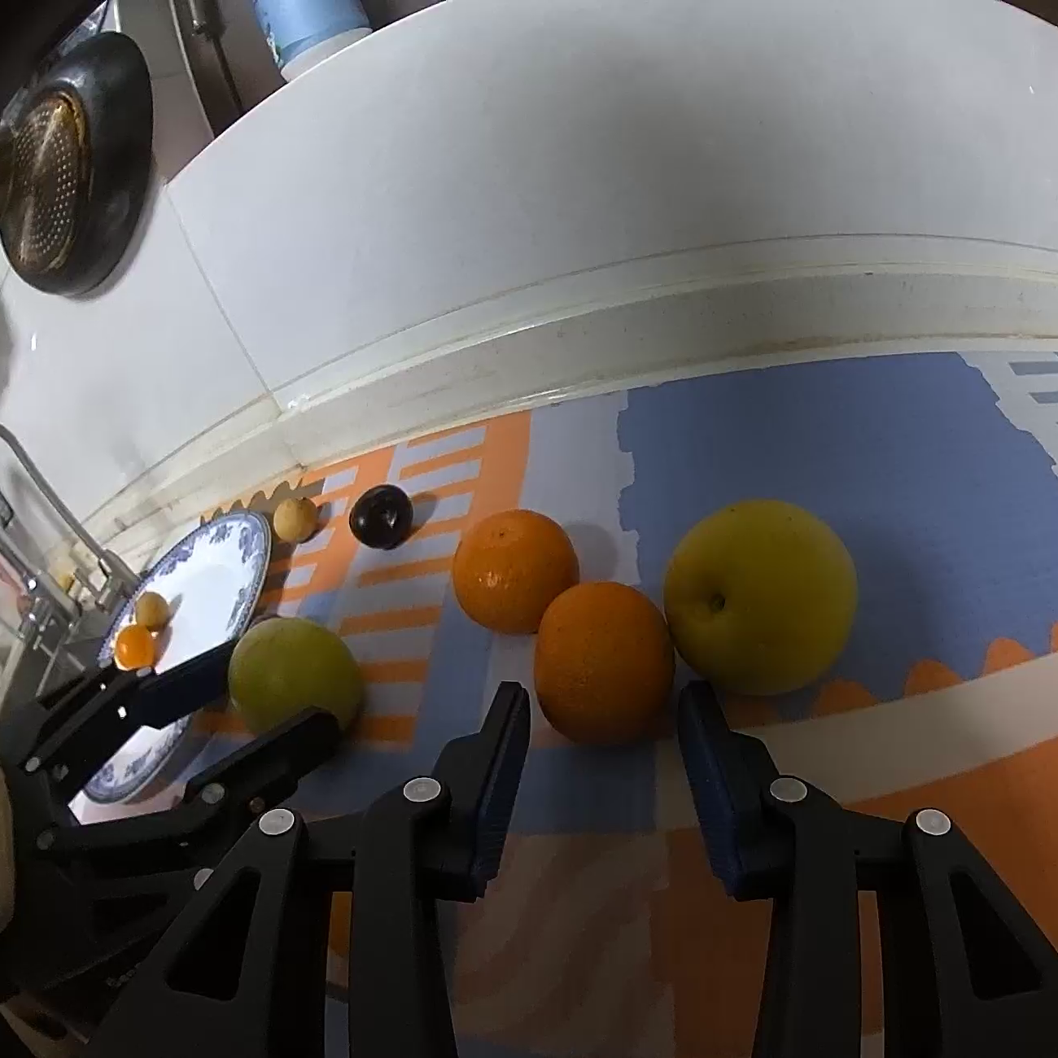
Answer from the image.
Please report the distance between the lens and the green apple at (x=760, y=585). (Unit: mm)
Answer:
103
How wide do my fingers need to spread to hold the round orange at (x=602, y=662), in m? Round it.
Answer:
0.03
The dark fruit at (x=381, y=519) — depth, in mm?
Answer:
204
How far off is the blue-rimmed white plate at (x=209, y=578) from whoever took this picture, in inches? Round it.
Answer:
10
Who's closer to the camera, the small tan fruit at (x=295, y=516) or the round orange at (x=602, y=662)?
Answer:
round orange
